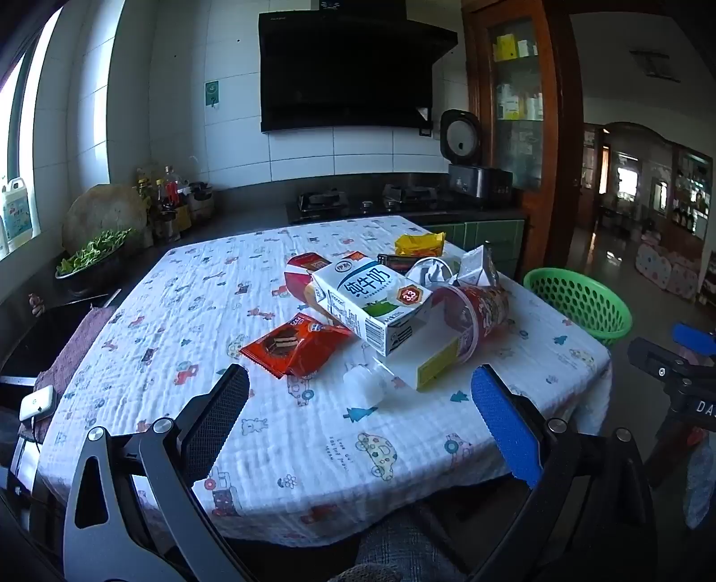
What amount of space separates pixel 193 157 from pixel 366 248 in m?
1.108

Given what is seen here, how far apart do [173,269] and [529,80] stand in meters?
1.727

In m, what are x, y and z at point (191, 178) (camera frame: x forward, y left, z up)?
(1.123, 0.849, 0.554)

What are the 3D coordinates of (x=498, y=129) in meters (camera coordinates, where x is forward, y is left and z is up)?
(1.249, -0.792, 0.914)

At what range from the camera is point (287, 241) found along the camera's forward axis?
70.0cm

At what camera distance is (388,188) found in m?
1.267

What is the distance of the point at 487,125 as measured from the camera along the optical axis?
1.280m

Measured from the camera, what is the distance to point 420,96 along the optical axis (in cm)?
118.0

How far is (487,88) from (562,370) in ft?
5.360

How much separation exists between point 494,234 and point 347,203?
67.7 centimetres

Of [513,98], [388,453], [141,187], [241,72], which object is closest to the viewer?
[388,453]

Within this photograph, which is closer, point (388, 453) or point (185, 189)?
point (388, 453)

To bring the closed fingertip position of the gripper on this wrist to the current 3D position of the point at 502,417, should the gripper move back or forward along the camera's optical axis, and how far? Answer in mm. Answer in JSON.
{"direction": "back", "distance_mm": 50}

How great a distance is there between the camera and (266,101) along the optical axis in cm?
100.5

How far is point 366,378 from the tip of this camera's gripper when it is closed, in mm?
111

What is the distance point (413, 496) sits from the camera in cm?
19.7

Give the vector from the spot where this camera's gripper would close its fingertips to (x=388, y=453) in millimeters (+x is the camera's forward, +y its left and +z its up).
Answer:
(70, -23, -102)

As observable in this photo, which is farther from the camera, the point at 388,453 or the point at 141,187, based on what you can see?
the point at 141,187

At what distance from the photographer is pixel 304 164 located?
1283 millimetres

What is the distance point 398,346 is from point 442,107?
1592 millimetres

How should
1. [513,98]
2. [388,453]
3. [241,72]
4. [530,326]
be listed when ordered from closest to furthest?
[388,453]
[530,326]
[241,72]
[513,98]

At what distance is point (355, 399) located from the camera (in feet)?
0.841

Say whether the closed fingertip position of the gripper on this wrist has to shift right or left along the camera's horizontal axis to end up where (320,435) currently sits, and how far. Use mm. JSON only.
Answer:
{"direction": "left", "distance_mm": 35}

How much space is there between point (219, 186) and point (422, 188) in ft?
3.302

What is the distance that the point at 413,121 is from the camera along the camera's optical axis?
4.175ft

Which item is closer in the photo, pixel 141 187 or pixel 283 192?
pixel 141 187

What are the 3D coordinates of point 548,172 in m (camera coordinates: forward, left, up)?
(0.990, -0.882, 0.546)
